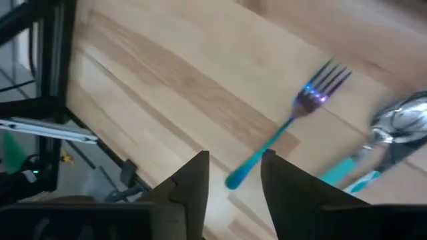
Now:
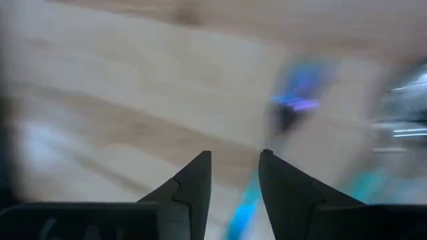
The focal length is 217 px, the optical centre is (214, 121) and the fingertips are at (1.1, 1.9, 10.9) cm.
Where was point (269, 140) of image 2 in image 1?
[287, 117]
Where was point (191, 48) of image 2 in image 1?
[251, 30]
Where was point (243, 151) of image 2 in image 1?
[264, 120]
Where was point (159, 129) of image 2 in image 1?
[203, 85]
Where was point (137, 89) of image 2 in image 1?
[196, 48]
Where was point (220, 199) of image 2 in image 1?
[234, 148]
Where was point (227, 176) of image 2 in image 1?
[246, 135]
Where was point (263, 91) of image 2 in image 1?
[295, 82]
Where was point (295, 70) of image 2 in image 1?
[324, 71]
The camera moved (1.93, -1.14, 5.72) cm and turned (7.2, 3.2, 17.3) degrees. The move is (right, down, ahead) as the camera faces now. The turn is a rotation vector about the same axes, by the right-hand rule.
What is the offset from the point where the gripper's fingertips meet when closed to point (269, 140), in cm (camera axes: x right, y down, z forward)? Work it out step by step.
Match in image 1: (287, 117)
Lens distortion: small, but the shift is too small to rely on once the turn is undone
Depth ≈ 17.8 cm
Right of the camera = (x - centre x) * depth / focal length = (269 - 214) * 17.8 / 217 = 4.5 cm
Down from the camera = (y - centre y) * depth / focal length = (140 - 121) * 17.8 / 217 = 1.6 cm
Offset = (right, down, depth) - fingertips = (4.5, 1.6, 17.8) - (1.1, 1.9, 10.9) = (3.4, -0.3, 6.9) cm
Between the fingers? no
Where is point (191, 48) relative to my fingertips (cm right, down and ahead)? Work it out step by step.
Match in image 1: (251, 30)
Lens distortion: small
With the camera's turn undone = (251, 30) rotated by (-7.2, -3.2, -17.3) degrees = (214, 56)
Disparity in x = 214 - 191 = 23 px
Pixels from centre = 214 - 214 = 0 px
Depth = (focal length * move right - pixels from centre * move ahead) / disparity = (217 * 1.93 - 0 * 5.72) / 23 = (418.81 - 0) / 23 = 418.81 / 23 = 18.2 cm
Right of the camera = (x - centre x) * depth / focal length = (191 - 214) * 18.2 / 217 = -1.9 cm
Down from the camera = (y - centre y) * depth / focal length = (48 - 121) * 18.2 / 217 = -6.1 cm
Offset = (right, down, depth) - fingertips = (-1.9, -6.1, 18.2) - (1.1, 1.9, 10.9) = (-3.0, -8.0, 7.3) cm
Between the fingers? no
